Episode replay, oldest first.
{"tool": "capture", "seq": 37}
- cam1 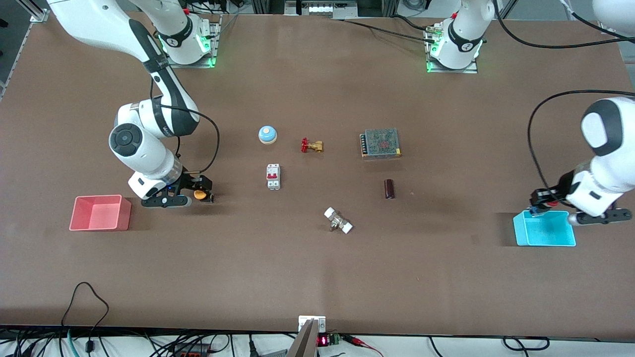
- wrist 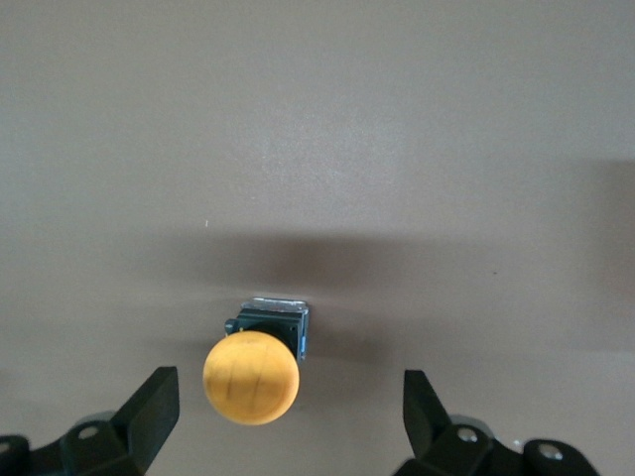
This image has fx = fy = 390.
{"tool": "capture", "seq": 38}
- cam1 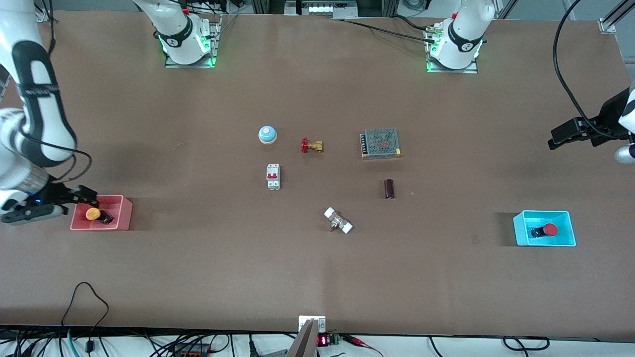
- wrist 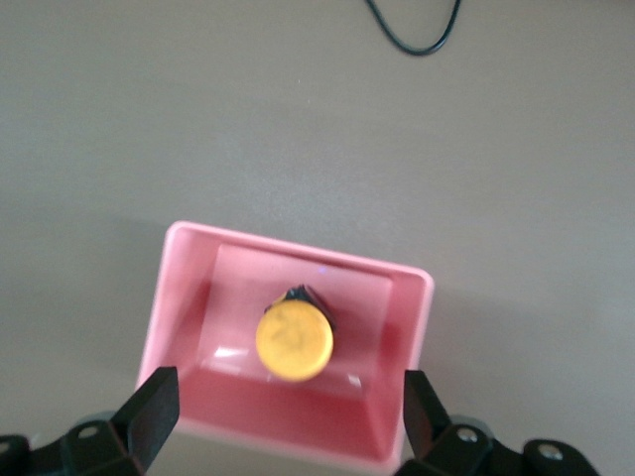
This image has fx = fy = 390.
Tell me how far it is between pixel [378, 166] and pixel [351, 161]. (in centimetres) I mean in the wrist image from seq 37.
1.6 centimeters
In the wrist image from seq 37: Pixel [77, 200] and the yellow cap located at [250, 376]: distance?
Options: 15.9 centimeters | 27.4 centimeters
15.9 centimeters
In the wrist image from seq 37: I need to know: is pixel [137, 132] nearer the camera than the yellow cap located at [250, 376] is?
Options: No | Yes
No
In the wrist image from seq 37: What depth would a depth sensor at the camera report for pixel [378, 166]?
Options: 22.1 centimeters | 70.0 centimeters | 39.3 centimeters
22.1 centimeters
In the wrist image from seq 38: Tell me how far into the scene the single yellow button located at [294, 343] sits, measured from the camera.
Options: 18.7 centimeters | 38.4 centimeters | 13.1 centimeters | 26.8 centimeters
18.7 centimeters
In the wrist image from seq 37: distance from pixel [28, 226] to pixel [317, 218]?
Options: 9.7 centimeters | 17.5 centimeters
17.5 centimeters
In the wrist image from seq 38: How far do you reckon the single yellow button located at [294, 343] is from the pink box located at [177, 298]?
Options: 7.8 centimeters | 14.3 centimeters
7.8 centimeters
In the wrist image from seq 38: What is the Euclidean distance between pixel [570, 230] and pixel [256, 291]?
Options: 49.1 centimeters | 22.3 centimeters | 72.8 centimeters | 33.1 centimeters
22.3 centimeters
